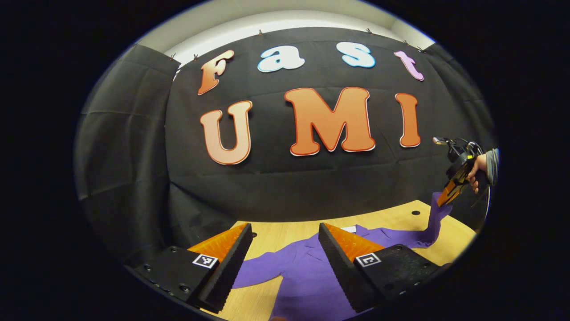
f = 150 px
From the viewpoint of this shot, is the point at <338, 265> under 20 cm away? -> yes
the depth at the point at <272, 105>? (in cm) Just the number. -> 63.2
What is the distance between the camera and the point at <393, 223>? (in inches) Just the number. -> 19.6
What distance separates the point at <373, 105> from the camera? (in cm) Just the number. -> 53.3
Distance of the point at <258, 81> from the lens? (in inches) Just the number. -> 24.9
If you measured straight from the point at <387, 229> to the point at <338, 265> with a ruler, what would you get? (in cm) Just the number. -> 63.5
